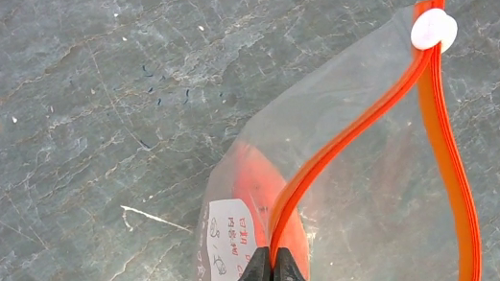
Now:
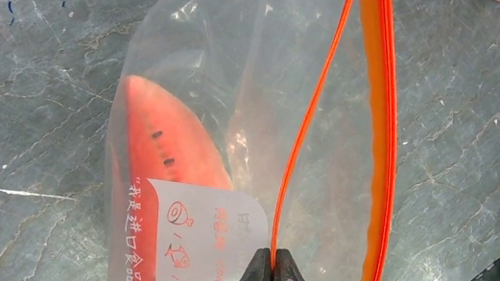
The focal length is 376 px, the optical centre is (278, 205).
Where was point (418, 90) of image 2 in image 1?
[495, 197]
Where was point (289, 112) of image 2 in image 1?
[372, 196]
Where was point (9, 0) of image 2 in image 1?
[188, 88]
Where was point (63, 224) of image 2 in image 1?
[177, 249]
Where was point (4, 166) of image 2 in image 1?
[150, 196]
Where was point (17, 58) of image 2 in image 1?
[182, 125]
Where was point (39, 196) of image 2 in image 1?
[167, 223]
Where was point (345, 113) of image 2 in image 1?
[422, 205]
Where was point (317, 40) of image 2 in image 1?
[404, 142]
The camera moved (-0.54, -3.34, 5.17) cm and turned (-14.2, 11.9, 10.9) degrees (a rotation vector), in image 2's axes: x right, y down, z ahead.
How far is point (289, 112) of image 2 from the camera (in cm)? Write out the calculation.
Same point in image 1: (372, 196)
Lens distortion: small
Corrected for the turn = (372, 196) rotated by (14.2, -11.9, -10.9) degrees = (282, 91)
Disparity in y = 91 − 112 = -21 px
Pixels from centre = 91 − 205 = -114 px
Depth = (focal length × move down − pixels from centre × move ahead) ÷ disparity = (376 × (-3.34) − (-114) × 5.17) ÷ (-21) = (-1255.84 − (-589.38)) ÷ (-21) = -666.46 ÷ (-21) = 31.7 cm
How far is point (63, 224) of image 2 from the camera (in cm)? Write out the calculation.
Same point in image 1: (177, 249)
Lens distortion: small
Corrected for the turn = (177, 249) rotated by (14.2, -11.9, -10.9) degrees = (90, 183)
Disparity in y = 183 − 224 = -41 px
Pixels from centre = 183 − 205 = -22 px
Depth = (focal length × move down − pixels from centre × move ahead) ÷ disparity = (376 × (-3.34) − (-22) × 5.17) ÷ (-41) = (-1255.84 − (-113.74)) ÷ (-41) = -1142.1 ÷ (-41) = 27.9 cm
